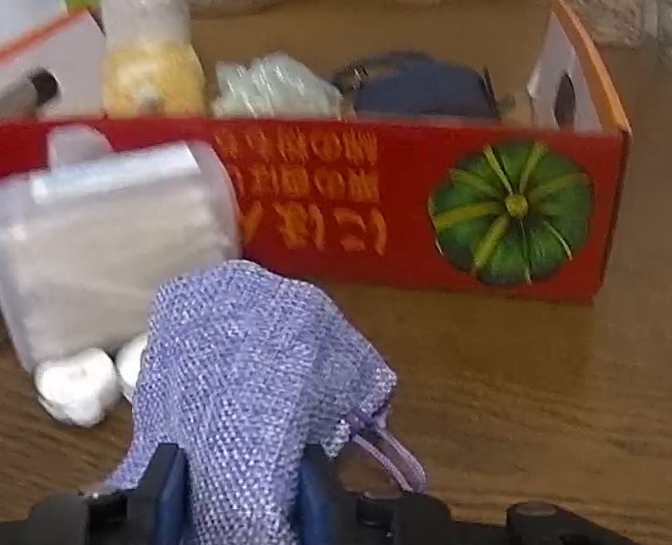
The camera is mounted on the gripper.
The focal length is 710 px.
- Measure the straight-line distance from the spot at pixel column 55, row 210 to the spot at pixel column 609, row 297. (in cm)
- 21.0cm
- How much further from the camera does the spot at pixel column 486, row 0 appear to be than the spot at pixel column 426, row 114? (in cm)
- 9.7cm
- Find the distance between the spot at pixel column 71, row 425 and the camera. (in cm)
- 21.9cm
- What is the depth value of the spot at pixel column 609, row 297? (in cm)
- 27.1cm
- Camera-to-spot at pixel column 55, row 210 range? (in cm)
- 21.3cm
- In the actual world, the spot at pixel column 426, row 114 is how far from the spot at pixel column 605, row 217? (in cm)
- 11.0cm
- What's the distance from my viewpoint to the spot at pixel column 520, row 490? (in cm)
- 19.4cm
